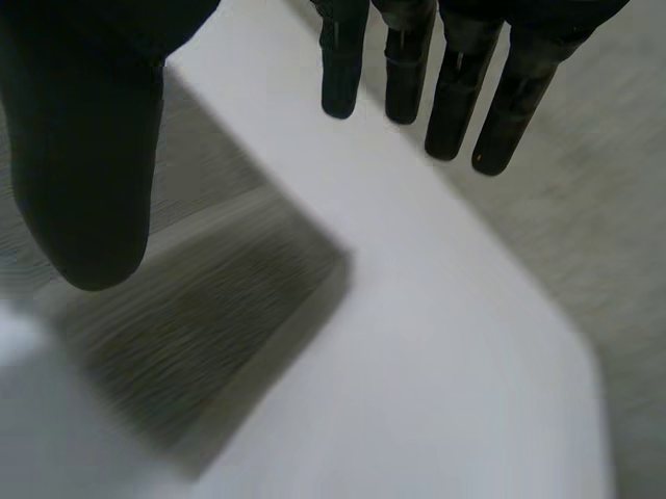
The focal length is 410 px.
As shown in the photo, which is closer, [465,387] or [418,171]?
[465,387]

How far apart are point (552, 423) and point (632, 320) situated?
234mm

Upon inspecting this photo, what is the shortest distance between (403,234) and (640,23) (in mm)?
371

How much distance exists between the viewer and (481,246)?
60.0 cm

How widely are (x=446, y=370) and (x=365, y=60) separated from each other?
47.5 cm

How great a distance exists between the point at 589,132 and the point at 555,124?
4.3 centimetres

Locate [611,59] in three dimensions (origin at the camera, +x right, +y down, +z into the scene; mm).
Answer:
(349, -231, 502)

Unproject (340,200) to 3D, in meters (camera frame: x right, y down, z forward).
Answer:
(0.013, -0.053, 0.473)

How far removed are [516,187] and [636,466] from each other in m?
0.505

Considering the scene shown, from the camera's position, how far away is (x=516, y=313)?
563 millimetres

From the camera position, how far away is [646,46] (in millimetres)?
483

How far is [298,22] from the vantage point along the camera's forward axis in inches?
25.37

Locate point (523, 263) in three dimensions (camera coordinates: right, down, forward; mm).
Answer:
(303, 27, 635)

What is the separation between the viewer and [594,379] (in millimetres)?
595

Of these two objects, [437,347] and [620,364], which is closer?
[437,347]

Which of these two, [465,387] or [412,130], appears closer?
[465,387]

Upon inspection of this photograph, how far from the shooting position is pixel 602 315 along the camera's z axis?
609mm

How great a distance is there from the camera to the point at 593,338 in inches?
24.65

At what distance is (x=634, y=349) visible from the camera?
1.981 feet

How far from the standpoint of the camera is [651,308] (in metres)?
0.574

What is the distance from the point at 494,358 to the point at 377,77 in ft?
1.464
